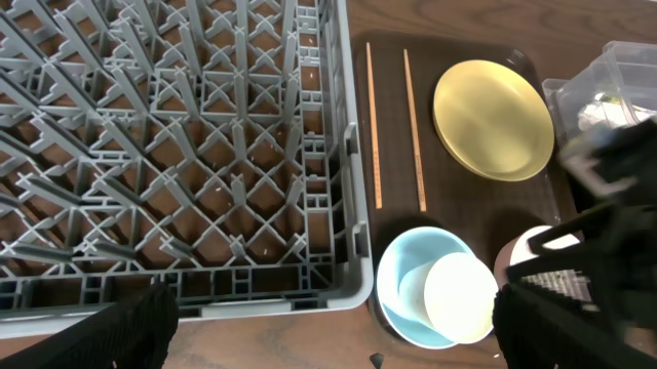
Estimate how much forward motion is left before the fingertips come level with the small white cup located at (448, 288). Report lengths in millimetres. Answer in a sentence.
The small white cup located at (448, 288) lies ahead of the gripper tips, along the gripper axis, by 155 millimetres.

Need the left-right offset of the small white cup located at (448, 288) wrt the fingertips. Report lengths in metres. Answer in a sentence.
To line the gripper up with the small white cup located at (448, 288), it needs to move 0.105 metres to the right.

